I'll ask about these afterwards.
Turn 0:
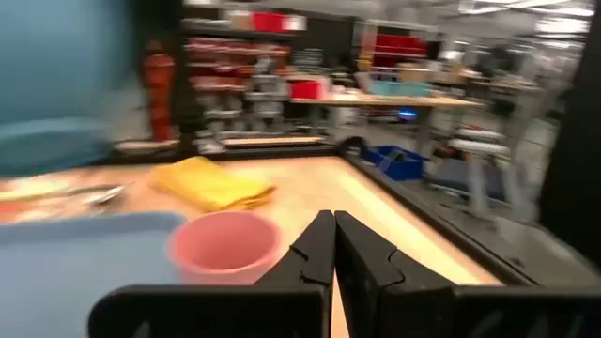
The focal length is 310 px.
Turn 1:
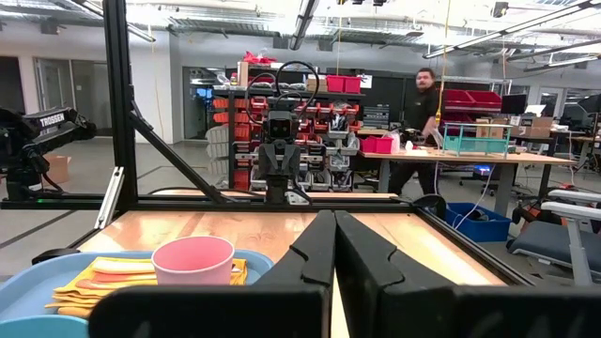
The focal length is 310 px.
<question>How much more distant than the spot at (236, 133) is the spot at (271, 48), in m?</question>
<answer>2.59 metres</answer>
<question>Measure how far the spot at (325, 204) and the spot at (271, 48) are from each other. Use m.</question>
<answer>4.84 metres</answer>
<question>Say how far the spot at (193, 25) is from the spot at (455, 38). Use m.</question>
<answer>4.18 metres</answer>
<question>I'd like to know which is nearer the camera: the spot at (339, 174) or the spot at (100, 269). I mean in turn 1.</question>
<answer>the spot at (100, 269)</answer>
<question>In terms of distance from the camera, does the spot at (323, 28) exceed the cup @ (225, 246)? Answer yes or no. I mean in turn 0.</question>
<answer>yes</answer>
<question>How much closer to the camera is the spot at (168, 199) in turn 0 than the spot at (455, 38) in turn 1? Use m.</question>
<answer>4.26 metres</answer>
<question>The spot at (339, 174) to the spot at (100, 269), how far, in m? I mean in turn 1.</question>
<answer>2.04 metres</answer>
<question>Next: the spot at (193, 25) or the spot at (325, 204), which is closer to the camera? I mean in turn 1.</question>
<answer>the spot at (325, 204)</answer>
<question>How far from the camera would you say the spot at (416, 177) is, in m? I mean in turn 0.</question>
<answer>2.79 metres</answer>
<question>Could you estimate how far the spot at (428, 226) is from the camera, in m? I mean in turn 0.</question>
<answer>0.47 metres</answer>
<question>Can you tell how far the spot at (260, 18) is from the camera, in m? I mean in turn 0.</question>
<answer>2.03 metres</answer>
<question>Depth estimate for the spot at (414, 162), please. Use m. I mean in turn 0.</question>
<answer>2.73 metres</answer>
